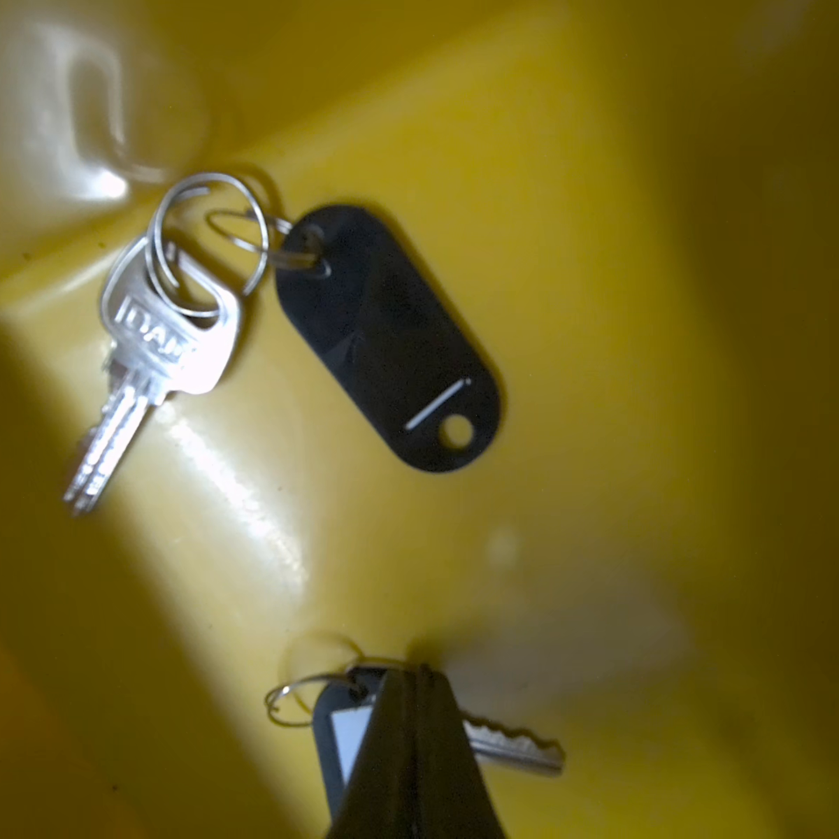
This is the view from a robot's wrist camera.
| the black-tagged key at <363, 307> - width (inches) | 0.9 |
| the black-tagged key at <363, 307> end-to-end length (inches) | 2.0 |
